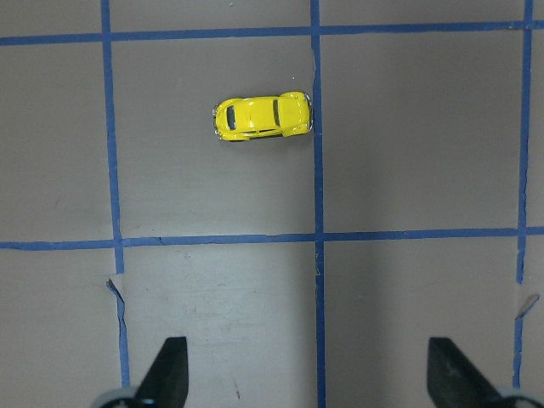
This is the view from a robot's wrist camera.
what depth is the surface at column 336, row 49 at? It's 45.1 cm away.
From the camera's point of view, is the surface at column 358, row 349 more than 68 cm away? no
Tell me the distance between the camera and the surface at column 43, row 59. It's roughly 45.2 cm from the lens.
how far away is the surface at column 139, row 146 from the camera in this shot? I'd estimate 46.1 cm.
